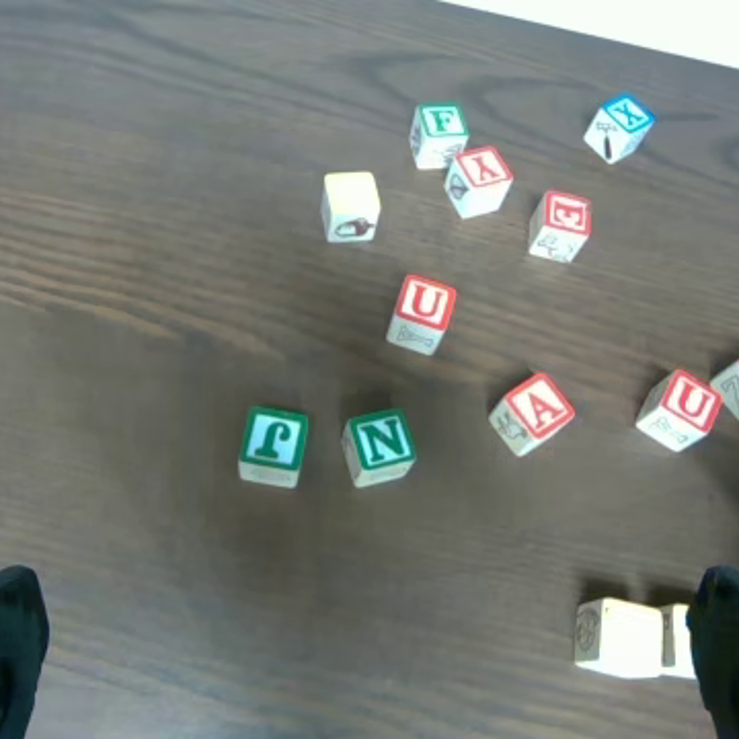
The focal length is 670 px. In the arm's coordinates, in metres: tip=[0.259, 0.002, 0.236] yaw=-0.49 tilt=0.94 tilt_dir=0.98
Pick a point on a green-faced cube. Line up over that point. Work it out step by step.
Green-faced cube: pixel (271, 450)
Spot straight below the gripper: (280, 679)
Error right in the image: about -0.013 m
Error up in the image: about 0.102 m
Image right, in the arm's axes = (cos(yaw), sin(yaw)) = (cos(-0.49), sin(-0.49)) = (0.882, -0.471)
Image up, in the arm's axes = (-sin(yaw), cos(yaw)) = (0.471, 0.882)
Move = error right * image right + error up * image up = -0.013 * (0.882, -0.471) + 0.102 * (0.471, 0.882) = (0.037, 0.096) m
New position = tip + move = (0.259, 0.002) + (0.037, 0.096) = (0.296, 0.098) m
Distance to move = sqrt(0.037^2 + 0.096^2) = 0.103 m
Already lined up (within 0.02 m)? 0.103 >= 0.02, so no
